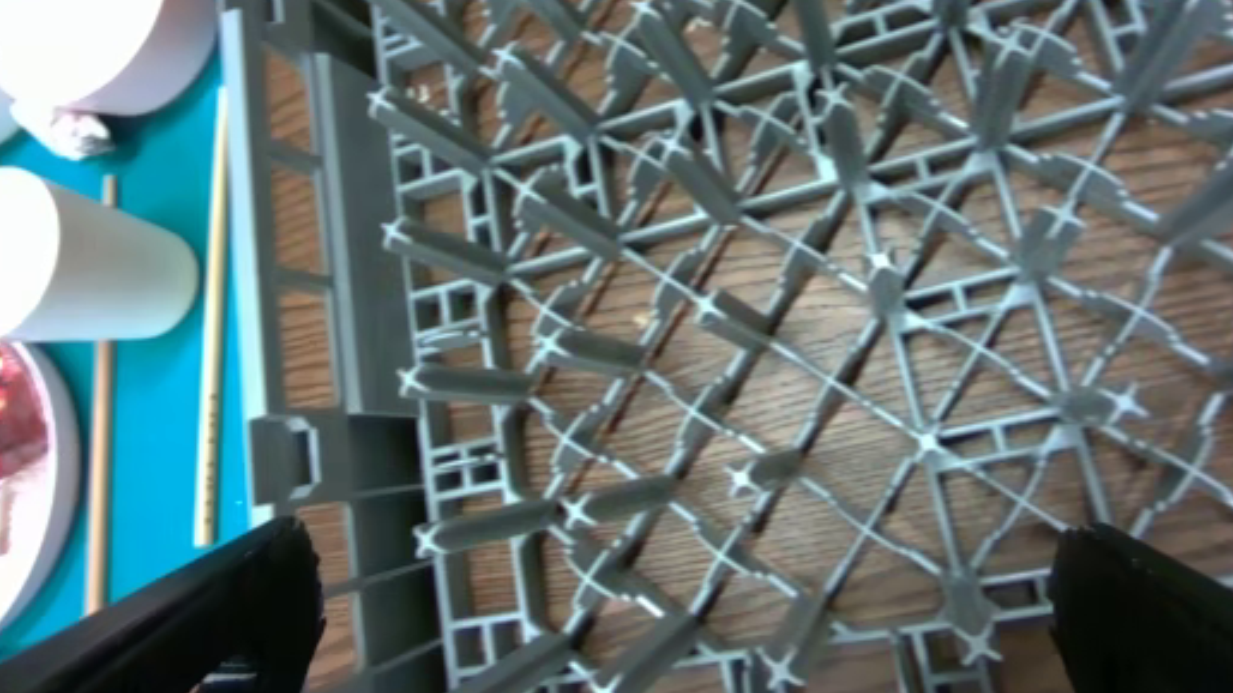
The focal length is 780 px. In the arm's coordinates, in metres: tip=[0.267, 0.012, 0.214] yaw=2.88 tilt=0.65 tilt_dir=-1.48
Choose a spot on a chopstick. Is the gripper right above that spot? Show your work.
Chopstick: pixel (205, 519)
Spot straight below the gripper: (832, 463)
Offset right in the picture ≈ -0.299 m
Offset up in the picture ≈ -0.034 m
Picture right, in the arm's axes = (cos(yaw), sin(yaw)) = (cos(2.88), sin(2.88)) = (-0.966, 0.259)
Picture up, in the arm's axes = (-sin(yaw), cos(yaw)) = (-0.259, -0.966)
Move = offset right × picture right + offset up × picture up = -0.299 × (-0.966, 0.259) + (-0.034) × (-0.259, -0.966) = (0.298, -0.045) m
Goal = tip + move = (0.267, 0.012) + (0.298, -0.045) = (0.565, -0.033) m
Distance to move = √(0.298² + (-0.045)²) = 0.301 m
Lined up (within 0.02 m)? 0.301 ≥ 0.02, so no
